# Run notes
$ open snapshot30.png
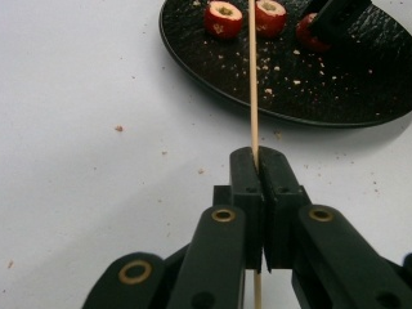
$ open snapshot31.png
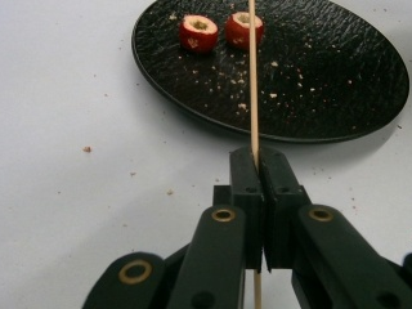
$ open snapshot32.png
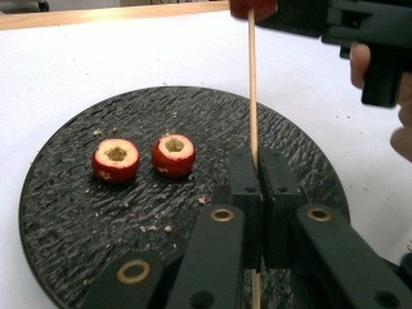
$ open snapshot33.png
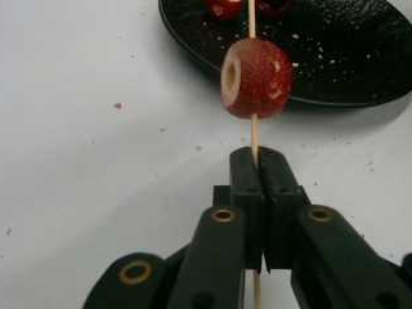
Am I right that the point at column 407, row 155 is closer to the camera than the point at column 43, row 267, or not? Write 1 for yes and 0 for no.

0

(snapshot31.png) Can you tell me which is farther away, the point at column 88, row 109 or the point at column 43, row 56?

The point at column 43, row 56.

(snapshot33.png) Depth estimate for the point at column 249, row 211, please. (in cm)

7.8 cm.

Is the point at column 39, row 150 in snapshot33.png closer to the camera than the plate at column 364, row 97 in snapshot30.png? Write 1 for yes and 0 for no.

1

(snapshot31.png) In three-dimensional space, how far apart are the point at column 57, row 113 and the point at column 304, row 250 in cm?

17.2 cm.

